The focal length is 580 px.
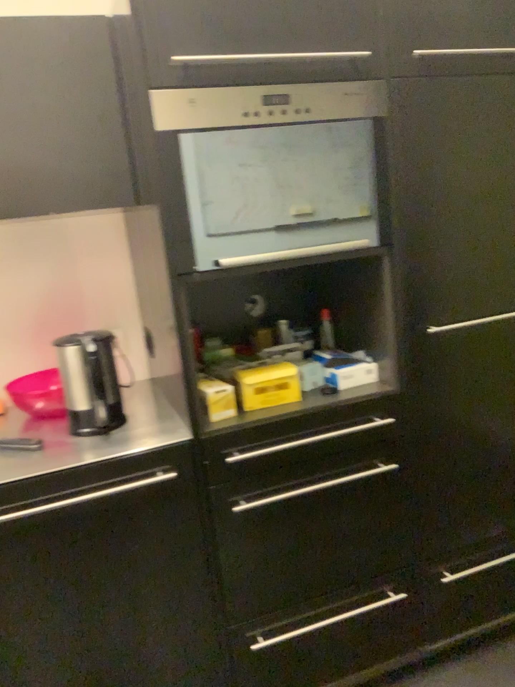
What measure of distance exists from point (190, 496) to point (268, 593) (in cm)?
36

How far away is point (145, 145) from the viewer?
1.43 m

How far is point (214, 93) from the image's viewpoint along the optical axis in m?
1.23

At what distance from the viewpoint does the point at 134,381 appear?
181 centimetres

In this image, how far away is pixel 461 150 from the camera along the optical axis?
4.71 feet

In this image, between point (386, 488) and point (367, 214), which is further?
point (386, 488)

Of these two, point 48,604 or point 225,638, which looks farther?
point 225,638

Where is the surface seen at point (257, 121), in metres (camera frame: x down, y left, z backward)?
(-0.47, 0.00, -1.27)

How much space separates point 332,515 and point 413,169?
904 mm

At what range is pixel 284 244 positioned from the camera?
4.41 feet

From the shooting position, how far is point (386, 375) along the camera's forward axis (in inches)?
61.5

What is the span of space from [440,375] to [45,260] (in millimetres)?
1193

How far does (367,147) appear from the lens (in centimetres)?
135

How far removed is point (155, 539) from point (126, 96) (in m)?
1.07

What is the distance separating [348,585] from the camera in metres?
1.57

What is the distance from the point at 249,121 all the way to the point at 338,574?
118cm

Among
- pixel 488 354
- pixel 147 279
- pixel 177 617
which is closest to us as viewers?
pixel 177 617

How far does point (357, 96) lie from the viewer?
4.42ft

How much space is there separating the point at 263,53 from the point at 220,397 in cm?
78

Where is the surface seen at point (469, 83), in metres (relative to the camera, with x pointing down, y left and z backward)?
(-0.62, -0.53, -1.42)

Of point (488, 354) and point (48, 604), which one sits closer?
point (48, 604)

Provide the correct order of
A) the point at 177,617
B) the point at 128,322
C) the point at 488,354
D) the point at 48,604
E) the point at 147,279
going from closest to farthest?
the point at 48,604
the point at 177,617
the point at 488,354
the point at 147,279
the point at 128,322

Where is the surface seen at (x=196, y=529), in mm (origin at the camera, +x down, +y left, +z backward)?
(462, 145, -1380)
